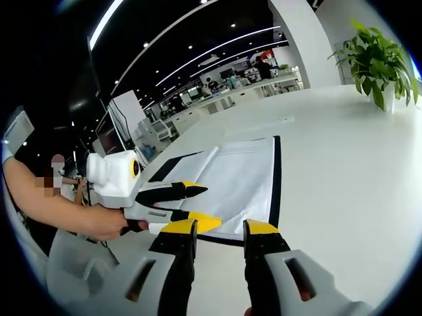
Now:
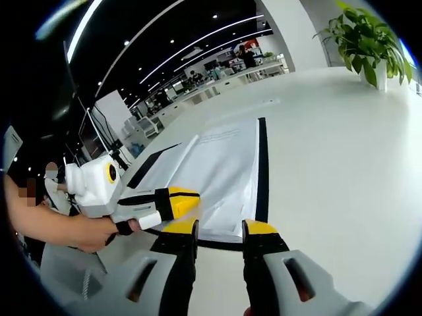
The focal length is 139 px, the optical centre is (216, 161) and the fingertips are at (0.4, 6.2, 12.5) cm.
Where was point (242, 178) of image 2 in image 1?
[258, 191]
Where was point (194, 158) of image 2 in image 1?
[215, 168]
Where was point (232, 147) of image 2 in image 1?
[249, 162]
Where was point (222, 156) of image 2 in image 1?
[241, 169]
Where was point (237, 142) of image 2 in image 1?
[254, 157]
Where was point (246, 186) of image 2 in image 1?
[263, 199]
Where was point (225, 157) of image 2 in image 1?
[243, 170]
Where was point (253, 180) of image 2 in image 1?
[268, 193]
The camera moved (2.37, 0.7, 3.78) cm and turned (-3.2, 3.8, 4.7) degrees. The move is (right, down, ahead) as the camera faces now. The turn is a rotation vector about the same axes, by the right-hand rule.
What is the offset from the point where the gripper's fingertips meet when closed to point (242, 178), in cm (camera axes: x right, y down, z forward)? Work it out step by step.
In image 1: (258, 191)
Lens distortion: small
Without the rotation = (258, 191) rotated by (3.2, -3.8, -4.7) degrees = (250, 179)
Parallax in x = 250 − 242 = 8 px, too small to triangulate
Depth ≈ 19.8 cm
Right of the camera = (x − centre x) × depth / focal length = (242 − 216) × 19.8 / 139 = 3.7 cm
Down from the camera = (y − centre y) × depth / focal length = (178 − 161) × 19.8 / 139 = 2.4 cm
From the fingertips = (right, down, depth) − fingertips = (3.7, 2.4, 19.8) − (0.4, 6.2, 12.5) = (3.3, -3.8, 7.3) cm
Is that point where the fingertips would close? no
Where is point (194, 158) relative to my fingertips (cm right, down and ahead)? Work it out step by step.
In image 1: (215, 168)
Lens distortion: small
Without the rotation = (215, 168) rotated by (3.2, -3.8, -4.7) degrees = (206, 161)
Parallax in x = 206 − 194 = 12 px
Pixels from centre = 206 − 216 = -10 px
Depth = (focal length × move right − pixels from centre × move ahead) / parallax = (139 × 2.37 − (-10) × 3.78) / 12 = (329.43 − (-37.8)) / 12 = 367.23 / 12 = 30.6 cm
Right of the camera = (x − centre x) × depth / focal length = (194 − 216) × 30.6 / 139 = -4.8 cm
Down from the camera = (y − centre y) × depth / focal length = (158 − 161) × 30.6 / 139 = -0.7 cm
From the fingertips = (right, down, depth) − fingertips = (-4.8, -0.7, 30.6) − (0.4, 6.2, 12.5) = (-5.2, -6.9, 18.1) cm
Is that point where the fingertips would close? no
